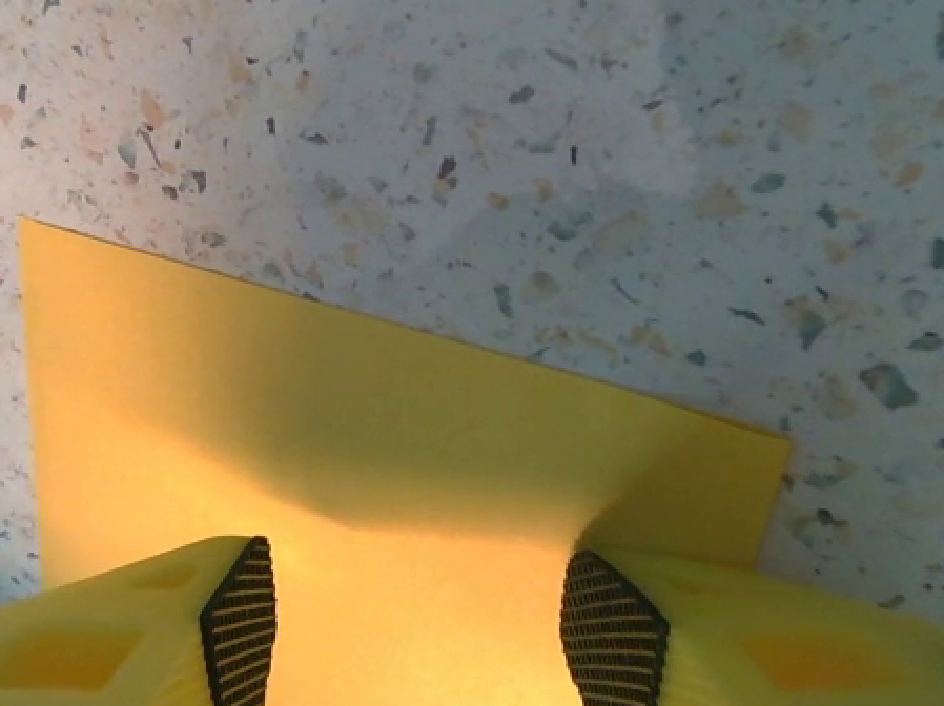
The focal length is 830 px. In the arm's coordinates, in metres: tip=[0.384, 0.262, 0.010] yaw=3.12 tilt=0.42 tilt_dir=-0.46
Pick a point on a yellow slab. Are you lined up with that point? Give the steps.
Yellow slab: pixel (423, 478)
Going straight down, the gripper lands at: (445, 554)
Gap right in the image ≈ -0.003 m
Gap up in the image ≈ 0.010 m
Image right, in the arm's axes = (cos(yaw), sin(yaw)) = (cos(3.12), sin(3.12)) = (-1.000, 0.022)
Image up, in the arm's axes = (-sin(yaw), cos(yaw)) = (-0.022, -1.000)
Move = gap right · image right + gap up · image up = -0.003 · (-1.000, 0.022) + 0.010 · (-0.022, -1.000) = (0.003, -0.010) m
Goal = tip + move = (0.384, 0.262) + (0.003, -0.010) = (0.387, 0.252) m
Distance to move = √(0.003² + (-0.010)²) = 0.010 m
Lined up (within 0.02 m)? 0.010 < 0.02, so yes
